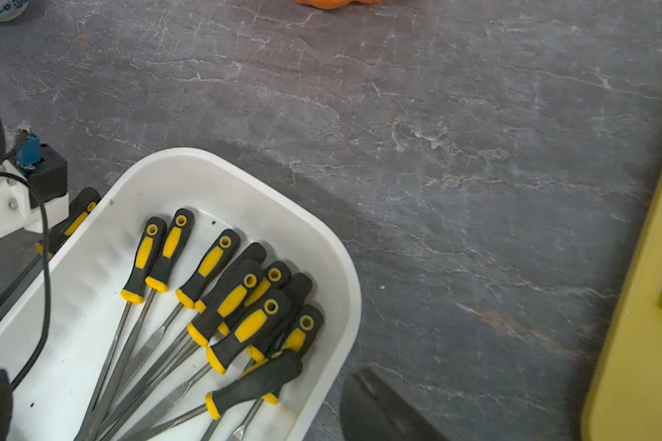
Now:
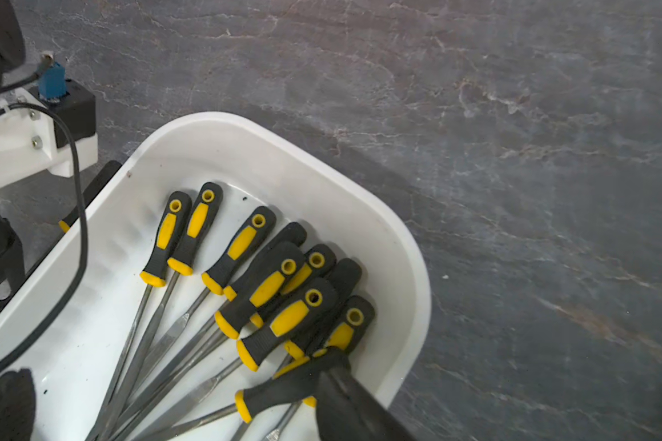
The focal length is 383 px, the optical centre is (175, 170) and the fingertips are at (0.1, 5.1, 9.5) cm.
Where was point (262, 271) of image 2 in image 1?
[228, 286]
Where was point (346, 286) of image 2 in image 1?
[299, 296]
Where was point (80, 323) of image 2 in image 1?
[66, 339]
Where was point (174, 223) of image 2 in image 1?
[151, 245]
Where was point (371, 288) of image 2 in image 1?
[320, 298]
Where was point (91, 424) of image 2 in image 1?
[75, 432]
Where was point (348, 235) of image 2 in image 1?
[300, 253]
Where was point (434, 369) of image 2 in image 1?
[374, 367]
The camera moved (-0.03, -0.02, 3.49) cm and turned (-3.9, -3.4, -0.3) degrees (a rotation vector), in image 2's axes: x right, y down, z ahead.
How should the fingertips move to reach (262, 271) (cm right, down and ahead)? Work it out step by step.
Match in image 1: (228, 286)
Lens distortion: small
Without the rotation = (228, 286) rotated by (3.9, 3.4, 0.3) degrees = (250, 259)
Shift in x = 250 - 262 = -12 px
Pixels from centre = 250 - 175 = 75 px
Depth = (focal length · move right - pixels from centre · move ahead) / shift = (383 · (-0.03) - 75 · 3.49) / (-12) = (-11.49 - 261.75) / (-12) = -273.24 / (-12) = 22.8 cm
Right of the camera ≈ 5.2 cm
Down from the camera ≈ 5.6 cm
From the fingertips = (right, down, depth) - fingertips = (5.2, 5.6, 22.8) - (0.1, 5.1, 9.5) = (5.1, 0.5, 13.3) cm
Is that point where the fingertips would close? no
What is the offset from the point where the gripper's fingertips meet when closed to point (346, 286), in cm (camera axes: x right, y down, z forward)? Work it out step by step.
Match in image 1: (299, 296)
Lens distortion: small
Without the rotation = (299, 296) rotated by (3.9, 3.4, 0.3) degrees = (321, 271)
Shift in x = 321 - 346 = -25 px
Pixels from centre = 321 - 175 = 146 px
Depth = (focal length · move right - pixels from centre · move ahead) / shift = (383 · (-0.03) - 146 · 3.49) / (-25) = (-11.49 - 509.54) / (-25) = -521.03 / (-25) = 20.8 cm
Right of the camera ≈ 9.4 cm
Down from the camera ≈ 5.9 cm
From the fingertips = (right, down, depth) - fingertips = (9.4, 5.9, 20.8) - (0.1, 5.1, 9.5) = (9.3, 0.8, 11.3) cm
Is that point where the fingertips would close? no
